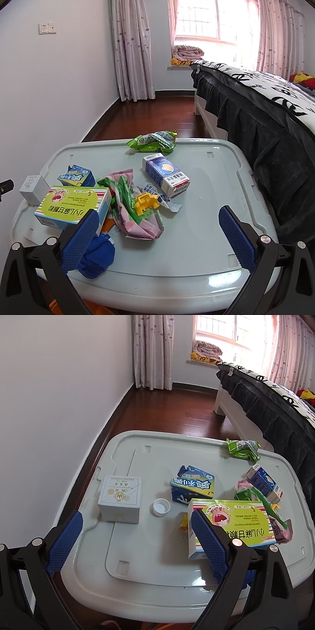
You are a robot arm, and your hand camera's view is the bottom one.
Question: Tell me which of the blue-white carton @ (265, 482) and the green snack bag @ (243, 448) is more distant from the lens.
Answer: green snack bag

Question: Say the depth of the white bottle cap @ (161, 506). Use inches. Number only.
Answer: 10.8

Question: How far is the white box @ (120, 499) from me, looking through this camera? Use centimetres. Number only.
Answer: 21.7

